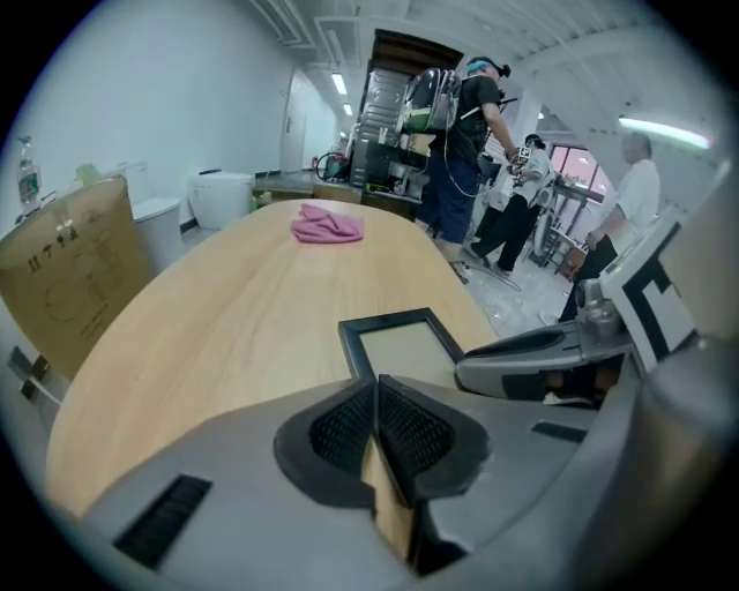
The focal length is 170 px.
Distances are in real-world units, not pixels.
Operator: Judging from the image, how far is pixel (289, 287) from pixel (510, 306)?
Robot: I get 1529 mm.
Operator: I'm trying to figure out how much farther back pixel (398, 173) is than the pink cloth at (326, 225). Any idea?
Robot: 2023 mm, approximately.
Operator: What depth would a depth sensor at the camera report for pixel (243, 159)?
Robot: Somewhere near 1582 mm.
